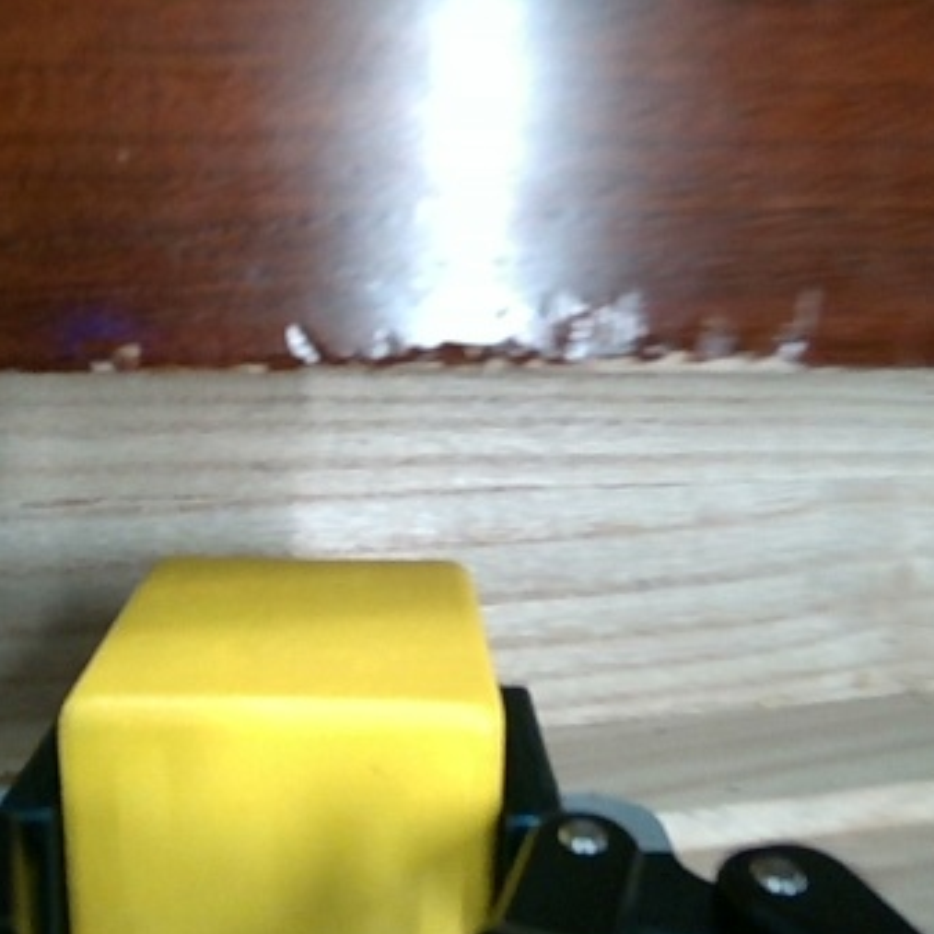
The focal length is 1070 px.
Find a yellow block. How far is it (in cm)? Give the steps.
Location: (283, 725)
Endpoints: (64, 787), (498, 787)
Size in the image = 498 - 64 = 434 px
Actual size ≈ 5.0 cm
Distance = focal length · actual size / size in the image = 1070 · 5.0 / 434 = 12.3 cm
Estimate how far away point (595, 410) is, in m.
0.24
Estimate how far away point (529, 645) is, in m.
0.24
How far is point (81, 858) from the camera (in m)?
0.12
